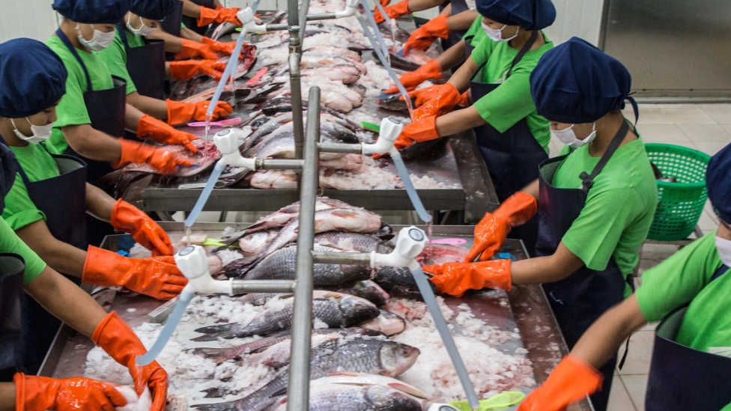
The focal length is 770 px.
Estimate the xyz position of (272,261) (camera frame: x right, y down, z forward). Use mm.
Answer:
(-347, 209, 2825)

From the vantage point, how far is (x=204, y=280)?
1821 millimetres

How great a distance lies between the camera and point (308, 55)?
489 centimetres

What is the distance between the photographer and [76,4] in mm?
3257

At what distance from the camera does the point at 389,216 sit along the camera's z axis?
16.2 ft

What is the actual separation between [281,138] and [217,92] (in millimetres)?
529

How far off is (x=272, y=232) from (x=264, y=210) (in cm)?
53

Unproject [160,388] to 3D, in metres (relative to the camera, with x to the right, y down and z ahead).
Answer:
(-0.62, 0.55, 2.25)

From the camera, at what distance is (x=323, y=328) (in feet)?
8.30

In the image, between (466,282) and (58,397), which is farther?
(466,282)

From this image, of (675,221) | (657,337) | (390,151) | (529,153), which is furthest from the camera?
(675,221)

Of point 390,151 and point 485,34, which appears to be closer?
point 390,151

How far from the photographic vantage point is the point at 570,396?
7.09 feet

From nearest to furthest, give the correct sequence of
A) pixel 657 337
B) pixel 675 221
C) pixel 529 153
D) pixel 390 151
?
pixel 657 337 < pixel 390 151 < pixel 529 153 < pixel 675 221

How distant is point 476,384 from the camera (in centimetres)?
242

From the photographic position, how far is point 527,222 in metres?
3.64

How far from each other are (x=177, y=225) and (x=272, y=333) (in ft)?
3.24

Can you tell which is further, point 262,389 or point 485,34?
point 485,34

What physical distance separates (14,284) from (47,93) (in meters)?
0.75

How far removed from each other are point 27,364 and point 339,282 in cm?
127

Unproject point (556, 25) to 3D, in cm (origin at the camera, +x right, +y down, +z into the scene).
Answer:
(185, -174, 776)

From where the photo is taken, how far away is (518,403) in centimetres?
221

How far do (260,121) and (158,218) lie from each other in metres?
0.96
